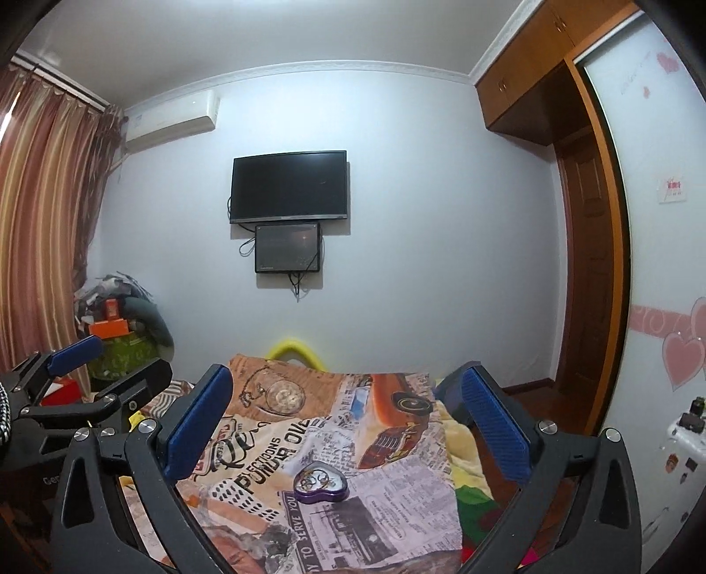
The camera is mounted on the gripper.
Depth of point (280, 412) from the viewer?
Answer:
76 cm
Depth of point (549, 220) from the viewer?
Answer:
164 cm
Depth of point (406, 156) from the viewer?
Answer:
159 cm
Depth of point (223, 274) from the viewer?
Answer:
163 cm
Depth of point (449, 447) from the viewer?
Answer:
59 cm
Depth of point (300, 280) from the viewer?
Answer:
164 cm
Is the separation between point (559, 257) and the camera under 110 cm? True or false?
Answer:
false
